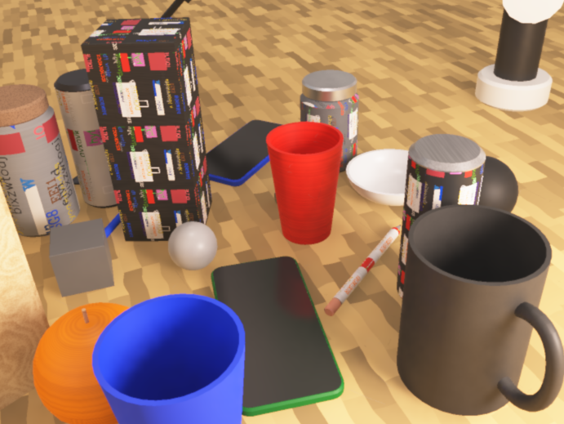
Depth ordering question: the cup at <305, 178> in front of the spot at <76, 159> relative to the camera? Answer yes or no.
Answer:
Yes.
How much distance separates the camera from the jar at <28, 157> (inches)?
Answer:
Somewhere near 20.9in.
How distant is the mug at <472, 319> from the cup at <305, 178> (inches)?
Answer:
That's roughly 8.1in.
